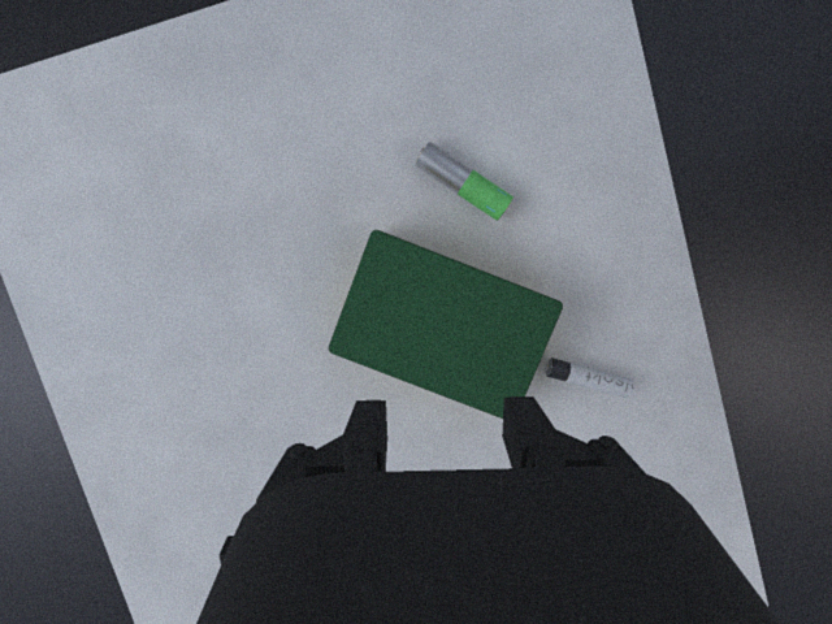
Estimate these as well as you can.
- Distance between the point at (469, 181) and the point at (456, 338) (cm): 7.7
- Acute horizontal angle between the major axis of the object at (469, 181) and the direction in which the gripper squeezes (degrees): 34
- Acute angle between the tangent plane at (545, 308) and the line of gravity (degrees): 90
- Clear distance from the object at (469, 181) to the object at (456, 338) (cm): 2.6
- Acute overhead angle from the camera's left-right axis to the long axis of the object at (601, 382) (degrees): 15
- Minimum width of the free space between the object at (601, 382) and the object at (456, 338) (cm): 1.1
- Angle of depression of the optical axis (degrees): 83
